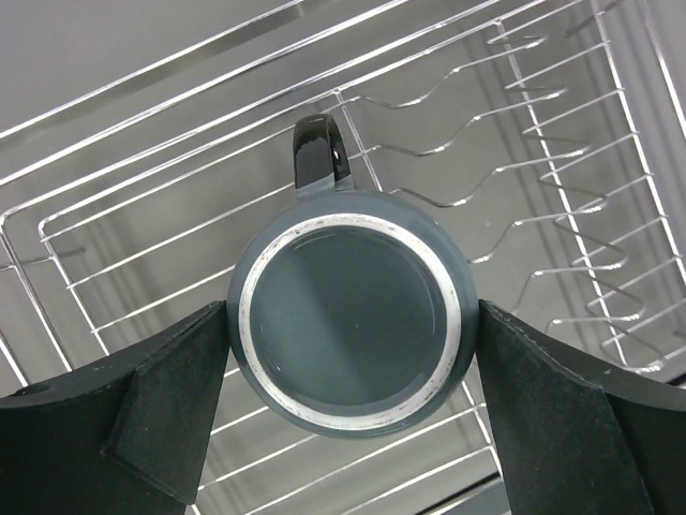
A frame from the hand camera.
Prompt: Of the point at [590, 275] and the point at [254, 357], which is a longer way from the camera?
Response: the point at [590, 275]

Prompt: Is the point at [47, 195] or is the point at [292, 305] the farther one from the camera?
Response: the point at [47, 195]

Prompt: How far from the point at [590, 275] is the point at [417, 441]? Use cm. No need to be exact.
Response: 17 centimetres

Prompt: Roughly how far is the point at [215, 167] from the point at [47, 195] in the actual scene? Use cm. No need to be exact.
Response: 11 centimetres

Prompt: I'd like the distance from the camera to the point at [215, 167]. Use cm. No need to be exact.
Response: 27 centimetres

